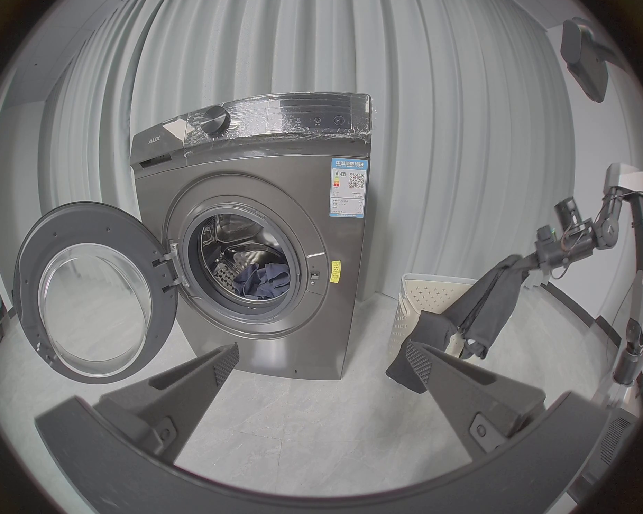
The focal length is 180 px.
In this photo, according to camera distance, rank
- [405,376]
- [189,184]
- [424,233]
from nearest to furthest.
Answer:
[189,184], [405,376], [424,233]

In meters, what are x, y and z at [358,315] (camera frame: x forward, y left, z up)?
(0.945, -0.202, -0.317)

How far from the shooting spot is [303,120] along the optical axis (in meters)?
0.266

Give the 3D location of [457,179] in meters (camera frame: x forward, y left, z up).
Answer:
(0.723, -0.684, 0.385)

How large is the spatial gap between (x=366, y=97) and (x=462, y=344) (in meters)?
0.669

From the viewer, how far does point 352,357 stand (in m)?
0.696

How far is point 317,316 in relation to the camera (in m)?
0.448

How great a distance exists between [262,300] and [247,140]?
438 millimetres

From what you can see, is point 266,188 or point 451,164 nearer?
point 266,188

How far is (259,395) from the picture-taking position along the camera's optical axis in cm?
51.9

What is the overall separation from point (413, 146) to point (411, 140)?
29 millimetres

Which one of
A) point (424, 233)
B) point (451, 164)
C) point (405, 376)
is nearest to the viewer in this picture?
point (405, 376)

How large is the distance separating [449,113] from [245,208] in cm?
103.5

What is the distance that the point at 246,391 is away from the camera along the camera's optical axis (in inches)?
20.73

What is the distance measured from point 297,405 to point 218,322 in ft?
1.269

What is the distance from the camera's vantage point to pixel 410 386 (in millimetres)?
445

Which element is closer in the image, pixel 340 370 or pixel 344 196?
pixel 344 196

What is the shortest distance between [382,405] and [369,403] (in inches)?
1.72

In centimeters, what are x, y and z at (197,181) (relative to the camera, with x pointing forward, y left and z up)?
(32.2, 26.8, 16.4)

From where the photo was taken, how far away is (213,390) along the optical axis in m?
0.069

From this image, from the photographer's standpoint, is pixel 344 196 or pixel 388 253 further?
pixel 388 253

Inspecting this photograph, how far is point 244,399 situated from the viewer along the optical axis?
19.53 inches

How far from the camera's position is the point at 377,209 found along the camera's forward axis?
0.798 metres
